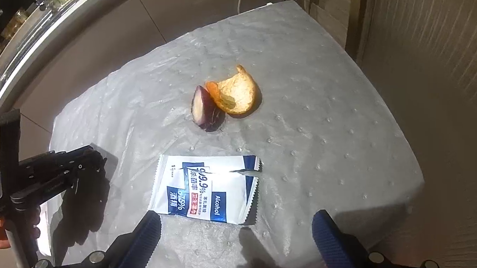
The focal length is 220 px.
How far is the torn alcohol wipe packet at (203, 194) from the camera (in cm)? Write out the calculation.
Actual span ≈ 6.6 cm
Edges: (200, 219), (208, 156)
Span in the image = √((208 − 200)² + (219 − 156)²) = 64 px
Distance from the camera = focal length × actual span ÷ span in the image = 220 × 6.6 ÷ 64 = 22.7 cm
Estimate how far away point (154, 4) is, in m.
0.330
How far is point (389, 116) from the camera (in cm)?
19.7
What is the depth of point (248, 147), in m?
0.225
